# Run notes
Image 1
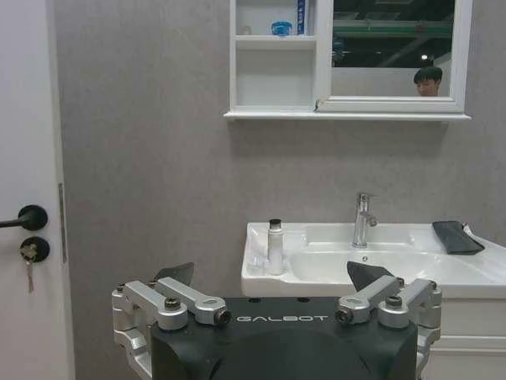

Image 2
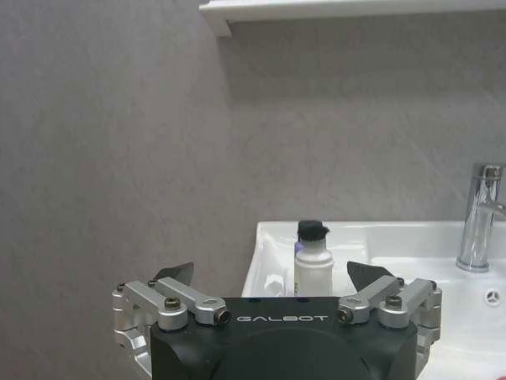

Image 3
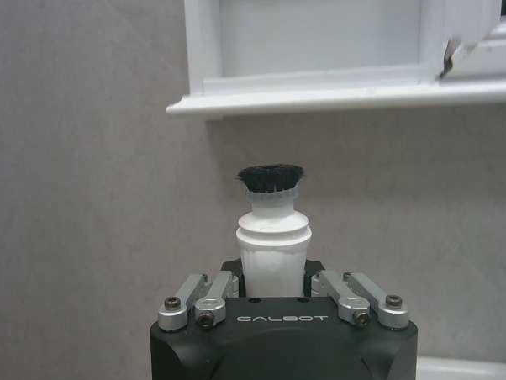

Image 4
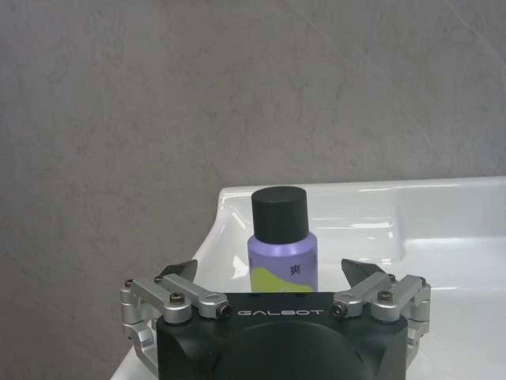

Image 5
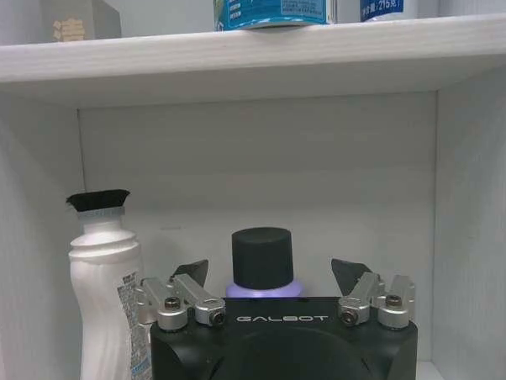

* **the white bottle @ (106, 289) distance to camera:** 18.1 cm.
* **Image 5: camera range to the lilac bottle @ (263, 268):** 17.3 cm.
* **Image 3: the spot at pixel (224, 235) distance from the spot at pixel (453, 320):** 35.3 cm.
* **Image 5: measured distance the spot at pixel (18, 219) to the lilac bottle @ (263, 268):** 14.2 cm.
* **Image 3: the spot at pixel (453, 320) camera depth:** 46.6 cm.
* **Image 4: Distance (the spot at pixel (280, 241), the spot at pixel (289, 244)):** 0.5 cm.
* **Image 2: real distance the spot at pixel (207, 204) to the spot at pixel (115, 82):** 30.0 cm.
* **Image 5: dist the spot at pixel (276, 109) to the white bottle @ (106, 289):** 16.0 cm.
